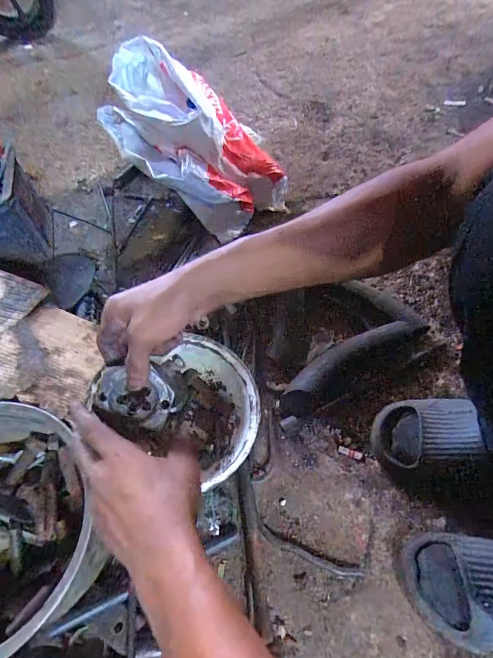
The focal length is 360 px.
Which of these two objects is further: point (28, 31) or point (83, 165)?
point (28, 31)

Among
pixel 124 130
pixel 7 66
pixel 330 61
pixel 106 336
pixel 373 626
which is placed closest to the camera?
pixel 106 336

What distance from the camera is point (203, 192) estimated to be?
66.2cm

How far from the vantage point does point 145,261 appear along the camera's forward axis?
755 millimetres

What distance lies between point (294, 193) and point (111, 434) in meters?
0.712

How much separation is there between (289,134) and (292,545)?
0.963m

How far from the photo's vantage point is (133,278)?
744mm

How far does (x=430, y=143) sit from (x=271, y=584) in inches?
38.63

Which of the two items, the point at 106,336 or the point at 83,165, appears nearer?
the point at 106,336

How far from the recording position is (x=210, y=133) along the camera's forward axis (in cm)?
64.9

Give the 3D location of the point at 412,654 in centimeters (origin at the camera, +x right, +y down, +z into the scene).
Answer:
(18.9, 36.9, 40.5)

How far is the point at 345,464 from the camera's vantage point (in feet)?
1.701

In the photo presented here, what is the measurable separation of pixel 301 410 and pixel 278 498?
130 mm

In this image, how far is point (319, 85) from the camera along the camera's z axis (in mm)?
1081

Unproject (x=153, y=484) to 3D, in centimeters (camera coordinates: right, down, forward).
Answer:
(-7.5, 12.6, 28.9)

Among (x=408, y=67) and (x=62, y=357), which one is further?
(x=408, y=67)

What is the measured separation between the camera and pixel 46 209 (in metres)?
0.866

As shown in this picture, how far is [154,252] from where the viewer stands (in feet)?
2.527

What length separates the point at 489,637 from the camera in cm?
37.9

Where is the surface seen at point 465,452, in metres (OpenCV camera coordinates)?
(0.284, 0.160, 0.462)

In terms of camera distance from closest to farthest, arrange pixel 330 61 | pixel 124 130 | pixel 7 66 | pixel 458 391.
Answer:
pixel 458 391 < pixel 124 130 < pixel 330 61 < pixel 7 66

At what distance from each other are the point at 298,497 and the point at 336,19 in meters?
1.626

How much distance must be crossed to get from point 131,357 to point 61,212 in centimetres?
74.1
